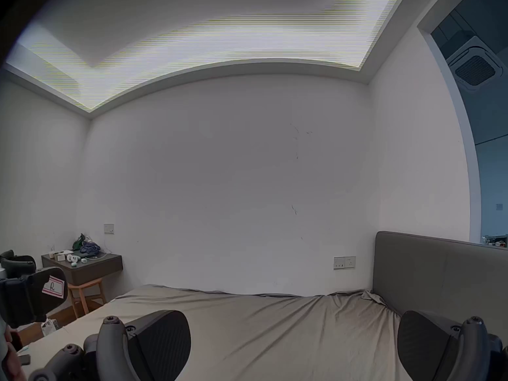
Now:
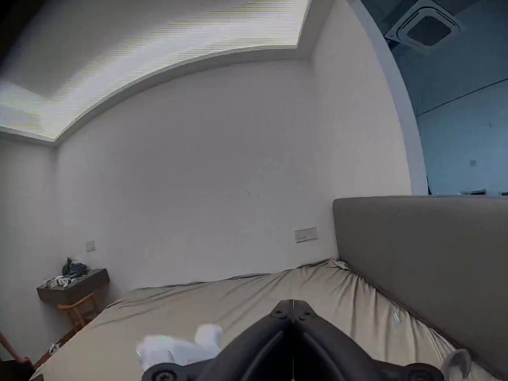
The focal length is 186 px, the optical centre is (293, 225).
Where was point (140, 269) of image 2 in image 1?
[159, 265]
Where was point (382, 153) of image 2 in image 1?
[444, 195]
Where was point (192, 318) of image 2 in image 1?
[217, 334]
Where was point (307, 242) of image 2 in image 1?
[344, 270]
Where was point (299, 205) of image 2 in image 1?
[343, 232]
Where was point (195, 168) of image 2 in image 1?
[242, 174]
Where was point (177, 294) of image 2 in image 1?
[197, 301]
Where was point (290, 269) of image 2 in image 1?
[322, 295]
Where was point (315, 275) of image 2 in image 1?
[349, 306]
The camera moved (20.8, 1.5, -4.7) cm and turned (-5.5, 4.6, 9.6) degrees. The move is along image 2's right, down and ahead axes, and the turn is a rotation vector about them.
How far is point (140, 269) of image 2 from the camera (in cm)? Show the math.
Same point in image 1: (159, 265)
Lens distortion: too large to triangulate
Estimated depth ≈ 127.4 cm
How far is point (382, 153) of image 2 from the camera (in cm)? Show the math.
Same point in image 1: (444, 195)
Lens distortion: too large to triangulate
Estimated depth ≈ 78.5 cm
